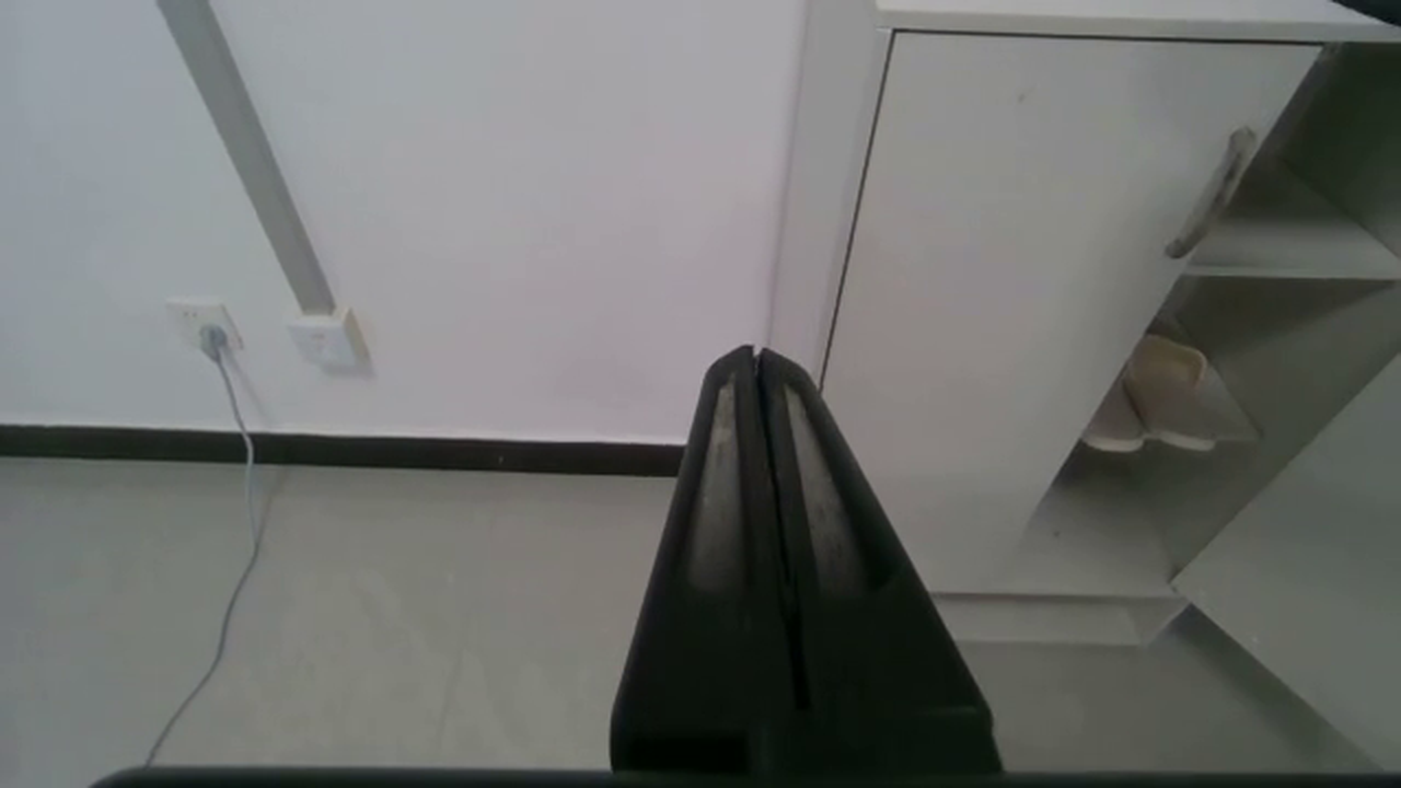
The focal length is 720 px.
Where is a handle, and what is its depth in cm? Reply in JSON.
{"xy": [1211, 193], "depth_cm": 46.8}
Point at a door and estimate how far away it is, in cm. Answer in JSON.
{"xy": [1027, 285], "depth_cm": 52.4}
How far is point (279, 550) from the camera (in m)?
1.04
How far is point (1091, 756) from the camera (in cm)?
89.0
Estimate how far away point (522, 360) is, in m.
0.98
